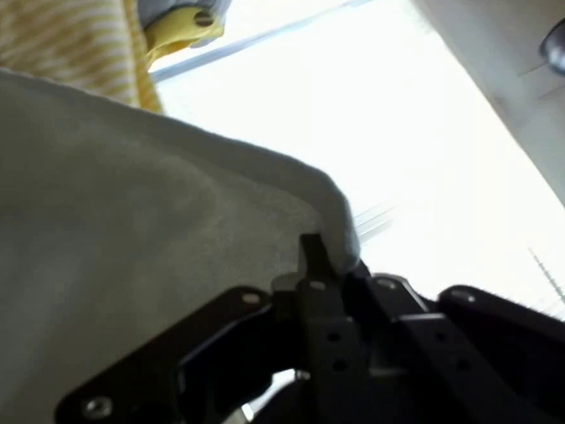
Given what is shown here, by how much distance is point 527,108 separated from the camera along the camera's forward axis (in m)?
1.141

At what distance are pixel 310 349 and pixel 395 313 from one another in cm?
2.9

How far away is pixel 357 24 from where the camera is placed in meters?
1.195

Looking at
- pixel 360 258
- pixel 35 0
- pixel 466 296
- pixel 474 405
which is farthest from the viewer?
pixel 35 0

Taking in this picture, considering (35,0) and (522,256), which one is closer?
(35,0)

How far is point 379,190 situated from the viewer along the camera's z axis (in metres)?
1.064

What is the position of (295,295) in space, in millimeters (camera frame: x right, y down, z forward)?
(3, 22, 128)

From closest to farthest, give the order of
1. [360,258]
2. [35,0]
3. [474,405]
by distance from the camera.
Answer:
[474,405] < [360,258] < [35,0]

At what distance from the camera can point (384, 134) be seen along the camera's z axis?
3.634 ft

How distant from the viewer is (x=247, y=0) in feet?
3.577

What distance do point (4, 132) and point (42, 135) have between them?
0.052 ft

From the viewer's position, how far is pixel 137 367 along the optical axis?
93 millimetres

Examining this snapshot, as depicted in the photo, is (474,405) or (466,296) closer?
(474,405)

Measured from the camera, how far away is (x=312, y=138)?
1083 mm

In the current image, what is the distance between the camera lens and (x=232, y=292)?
0.397ft

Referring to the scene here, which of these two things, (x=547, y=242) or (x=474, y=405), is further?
(x=547, y=242)

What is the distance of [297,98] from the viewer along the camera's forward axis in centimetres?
111.3

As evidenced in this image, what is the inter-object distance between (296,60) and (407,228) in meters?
0.477

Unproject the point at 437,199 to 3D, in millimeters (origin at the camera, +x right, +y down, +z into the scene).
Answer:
(339, -27, 1075)

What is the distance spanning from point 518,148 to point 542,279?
0.969ft

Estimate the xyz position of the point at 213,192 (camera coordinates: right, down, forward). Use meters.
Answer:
(-0.026, -0.008, 0.178)

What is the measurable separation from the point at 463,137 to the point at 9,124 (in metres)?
1.082

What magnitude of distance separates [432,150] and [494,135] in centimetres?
15.1
